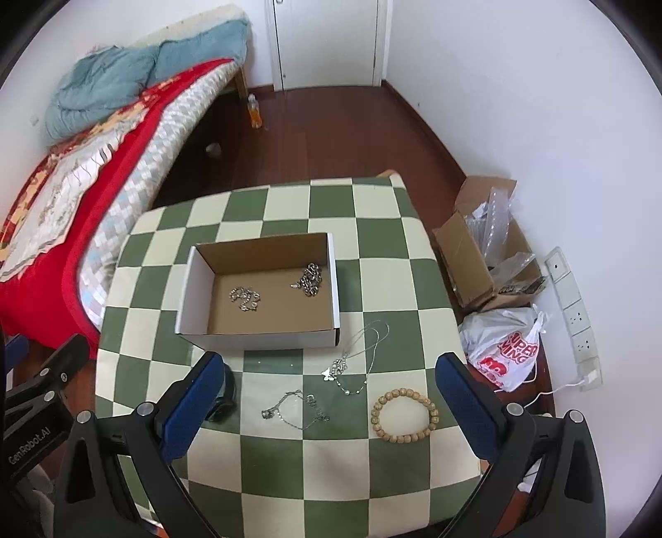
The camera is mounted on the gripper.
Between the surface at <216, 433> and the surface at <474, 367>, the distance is 0.71 metres.
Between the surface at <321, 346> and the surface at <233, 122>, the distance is 1.76 metres.
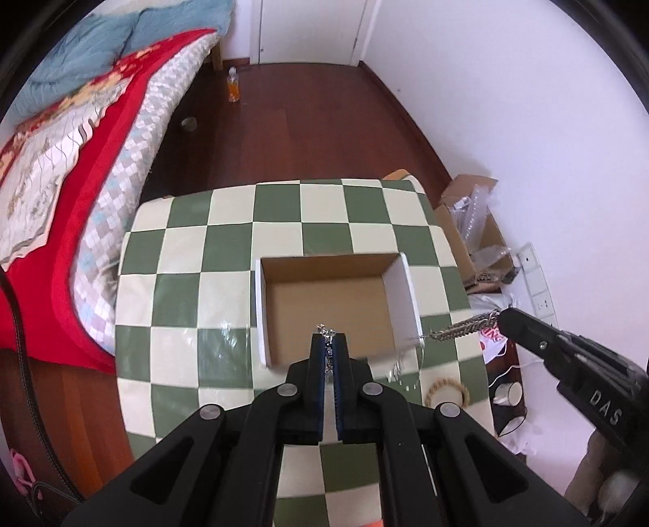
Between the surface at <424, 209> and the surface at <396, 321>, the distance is 0.24 metres.
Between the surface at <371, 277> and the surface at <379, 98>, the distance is 1.65 metres.
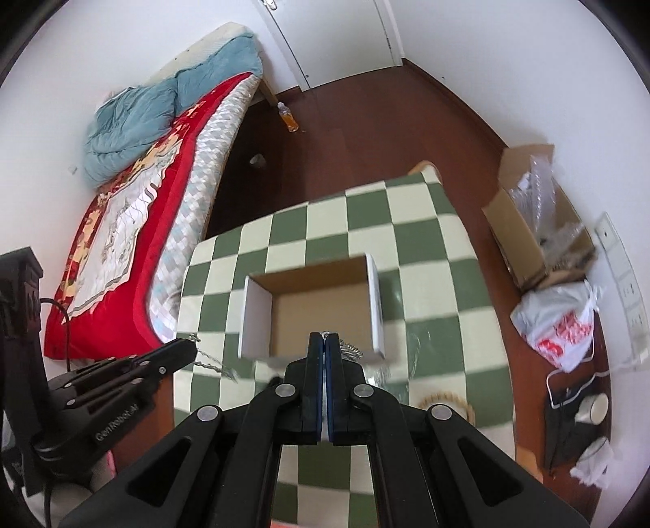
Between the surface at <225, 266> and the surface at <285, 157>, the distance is 1.08 metres.
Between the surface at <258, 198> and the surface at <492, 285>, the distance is 1.14 metres.
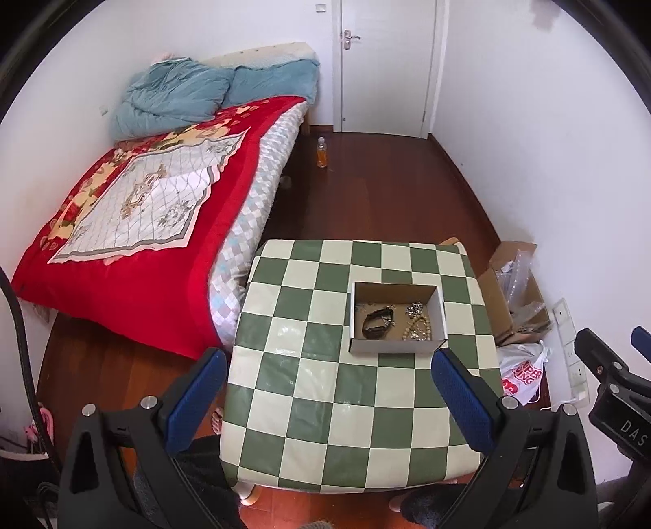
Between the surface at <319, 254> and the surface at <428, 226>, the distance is 0.95 metres.
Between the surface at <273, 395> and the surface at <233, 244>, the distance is 0.39 metres.
